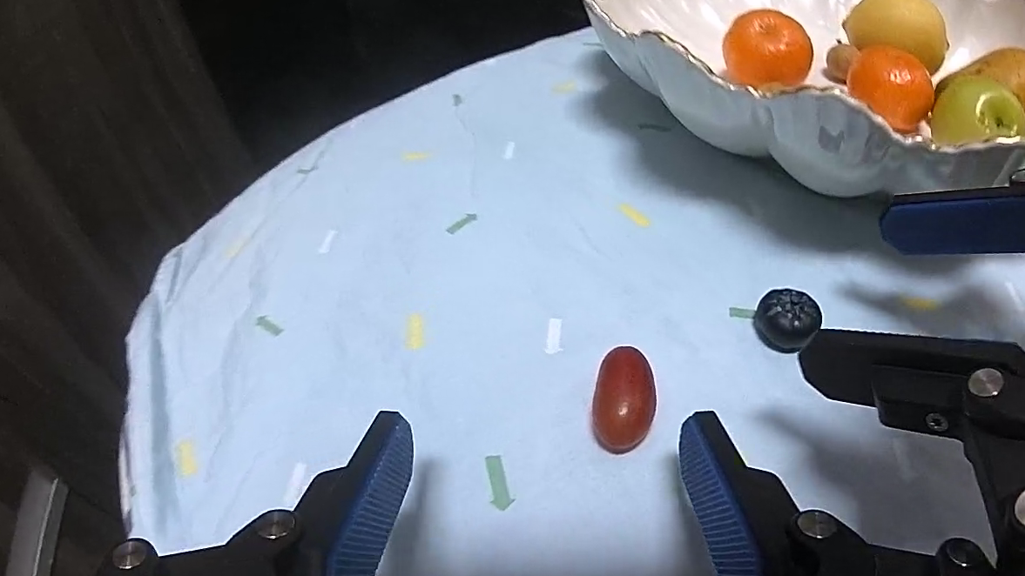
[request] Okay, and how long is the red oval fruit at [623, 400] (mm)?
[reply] I'd guess 30 mm.
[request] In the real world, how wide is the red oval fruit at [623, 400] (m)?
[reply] 0.018 m or so.
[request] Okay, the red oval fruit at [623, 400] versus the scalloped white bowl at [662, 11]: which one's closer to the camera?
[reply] That would be the red oval fruit.
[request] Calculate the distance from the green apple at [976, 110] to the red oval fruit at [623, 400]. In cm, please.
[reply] roughly 18.7 cm
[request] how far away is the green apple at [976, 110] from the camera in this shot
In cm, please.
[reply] 15.8 cm, roughly.
